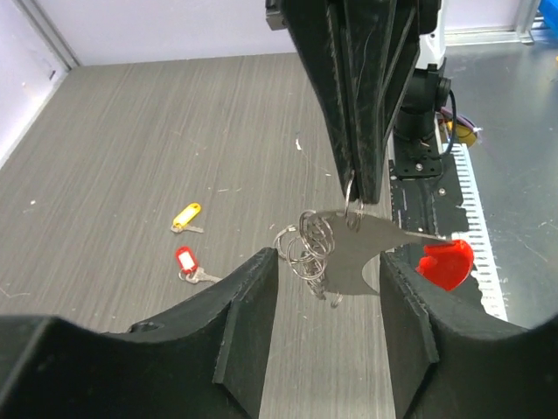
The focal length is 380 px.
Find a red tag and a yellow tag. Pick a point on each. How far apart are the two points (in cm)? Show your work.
Red tag: at (184, 256), depth ≈ 53.9 cm
Yellow tag: at (184, 217), depth ≈ 57.8 cm
Offset across the image ≈ 5.8 cm
Depth offset = 57.8 − 53.9 = 3.9 cm
Distance = √(offset across the image² + depth offset²) = √(5.8² + 3.9²) = 7.0 cm
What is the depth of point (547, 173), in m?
0.568
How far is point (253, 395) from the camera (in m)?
0.105
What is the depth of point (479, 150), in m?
0.608
